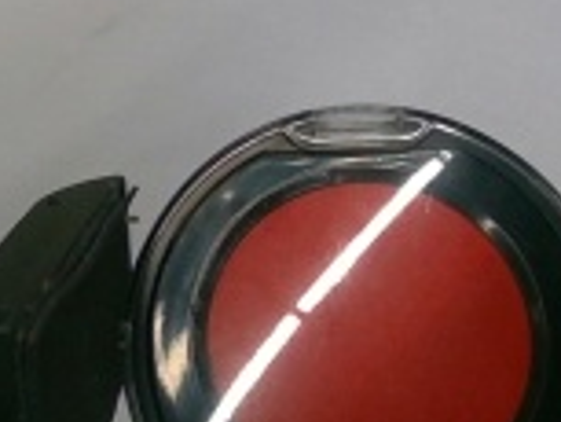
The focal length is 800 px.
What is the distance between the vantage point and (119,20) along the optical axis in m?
0.205

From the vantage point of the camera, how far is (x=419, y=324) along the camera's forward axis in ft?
0.273

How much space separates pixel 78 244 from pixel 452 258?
0.040 meters

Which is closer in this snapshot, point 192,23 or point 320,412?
point 320,412

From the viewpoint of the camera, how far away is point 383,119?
91mm

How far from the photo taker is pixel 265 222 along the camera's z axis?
0.088m

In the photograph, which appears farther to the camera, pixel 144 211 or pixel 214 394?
pixel 144 211

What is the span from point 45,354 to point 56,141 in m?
0.124

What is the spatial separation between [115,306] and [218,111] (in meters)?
0.106

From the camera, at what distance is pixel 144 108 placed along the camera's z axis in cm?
19.2

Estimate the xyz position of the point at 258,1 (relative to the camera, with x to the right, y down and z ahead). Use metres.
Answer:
(-0.006, -0.055, 0.209)

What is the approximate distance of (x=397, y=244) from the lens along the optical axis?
0.283ft

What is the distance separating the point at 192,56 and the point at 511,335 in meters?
0.136

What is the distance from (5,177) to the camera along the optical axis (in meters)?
0.183

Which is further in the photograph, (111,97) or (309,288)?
(111,97)

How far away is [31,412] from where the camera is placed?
0.227ft

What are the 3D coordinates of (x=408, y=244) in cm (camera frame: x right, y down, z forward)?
(1.4, 0.3, 8.6)

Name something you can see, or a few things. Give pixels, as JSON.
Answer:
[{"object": "clear-rimmed black case", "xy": [372, 357]}]
